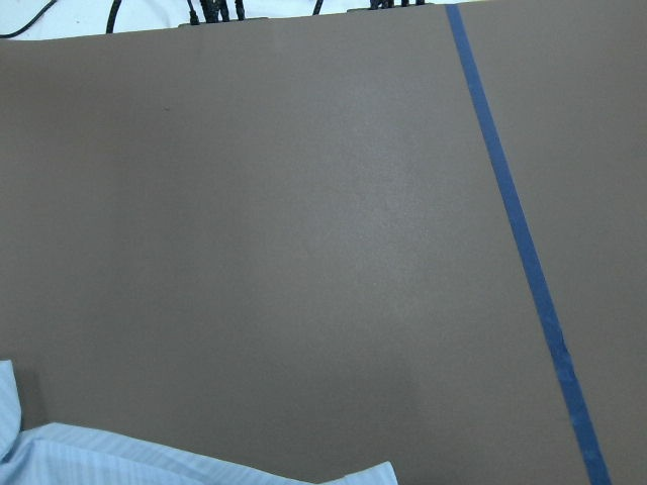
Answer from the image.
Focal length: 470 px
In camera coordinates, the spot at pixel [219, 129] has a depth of 315 millimeters.
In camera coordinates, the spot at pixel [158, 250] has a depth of 277 millimeters.
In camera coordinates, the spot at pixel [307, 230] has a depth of 282 millimeters.
